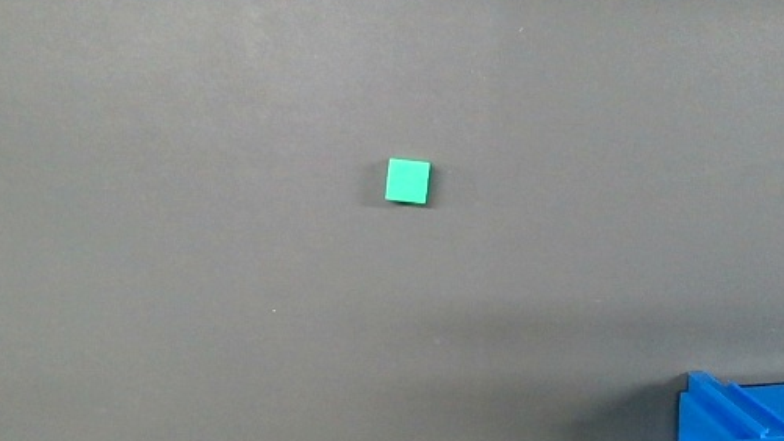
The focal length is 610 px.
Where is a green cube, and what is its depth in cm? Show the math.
Position in the image: (409, 175)
Edges: (406, 203), (410, 159)
Apparent size = sqrt((410 - 406)^2 + (203 - 159)^2) = 44 px
Actual size: about 3.8 cm
Depth = focal length * actual size / apparent size = 610 * 3.8 / 44 = 52.7 cm
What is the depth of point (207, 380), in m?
0.596
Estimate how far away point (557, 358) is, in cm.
58.5
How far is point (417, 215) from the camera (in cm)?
55.9
